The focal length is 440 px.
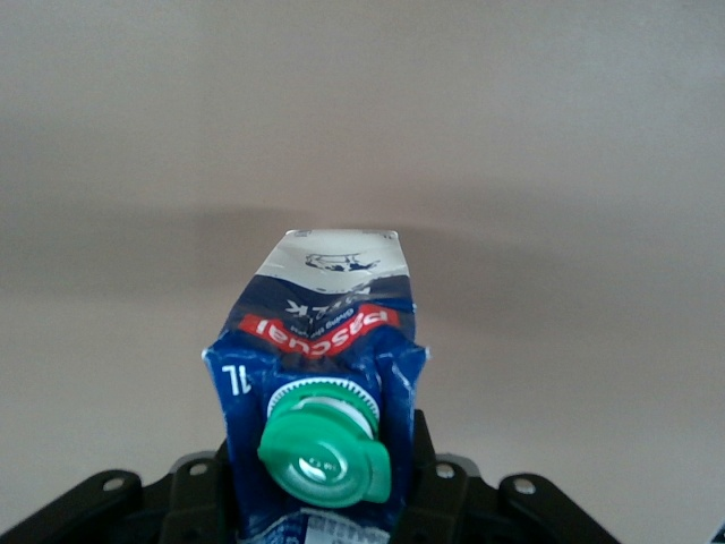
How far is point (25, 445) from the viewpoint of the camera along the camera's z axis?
48.3 cm

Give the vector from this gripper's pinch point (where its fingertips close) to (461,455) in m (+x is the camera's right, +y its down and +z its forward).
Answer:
(0.129, 0.162, 0.371)

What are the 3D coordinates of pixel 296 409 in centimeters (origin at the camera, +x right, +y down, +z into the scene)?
(-1.7, 3.4, 10.8)

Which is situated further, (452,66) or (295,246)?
(452,66)

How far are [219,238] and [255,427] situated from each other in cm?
31.3

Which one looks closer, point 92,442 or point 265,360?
point 265,360

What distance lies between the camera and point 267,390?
11.4cm

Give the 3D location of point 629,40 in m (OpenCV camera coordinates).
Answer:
(0.218, -0.193, 0.359)

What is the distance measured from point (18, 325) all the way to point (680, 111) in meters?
0.649

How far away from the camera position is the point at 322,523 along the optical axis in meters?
0.120

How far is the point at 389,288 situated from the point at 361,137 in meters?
0.250

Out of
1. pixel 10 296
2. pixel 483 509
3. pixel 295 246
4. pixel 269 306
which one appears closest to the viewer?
pixel 483 509

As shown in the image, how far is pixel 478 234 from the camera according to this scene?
16.47 inches

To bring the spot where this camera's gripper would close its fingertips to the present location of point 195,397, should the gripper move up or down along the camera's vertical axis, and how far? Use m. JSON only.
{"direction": "down", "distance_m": 0.074}

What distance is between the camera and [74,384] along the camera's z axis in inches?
17.94

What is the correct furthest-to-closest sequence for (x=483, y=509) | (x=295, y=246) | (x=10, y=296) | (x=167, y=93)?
(x=10, y=296) > (x=167, y=93) > (x=295, y=246) > (x=483, y=509)

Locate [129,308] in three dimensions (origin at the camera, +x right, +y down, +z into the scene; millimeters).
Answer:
(-230, 34, 425)

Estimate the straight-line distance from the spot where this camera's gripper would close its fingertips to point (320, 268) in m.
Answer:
0.067

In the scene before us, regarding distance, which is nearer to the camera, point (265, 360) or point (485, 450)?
point (265, 360)

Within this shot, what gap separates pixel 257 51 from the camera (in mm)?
344

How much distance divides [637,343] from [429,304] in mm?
245

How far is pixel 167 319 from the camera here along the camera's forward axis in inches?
17.01

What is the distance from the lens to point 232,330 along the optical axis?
12.3 centimetres

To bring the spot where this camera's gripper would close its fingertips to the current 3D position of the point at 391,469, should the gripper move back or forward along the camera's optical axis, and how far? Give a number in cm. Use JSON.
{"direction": "back", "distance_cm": 4.8}

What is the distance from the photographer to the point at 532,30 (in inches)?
13.82

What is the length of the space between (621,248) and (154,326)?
47.3 centimetres

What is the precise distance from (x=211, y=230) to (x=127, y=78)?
13.7cm
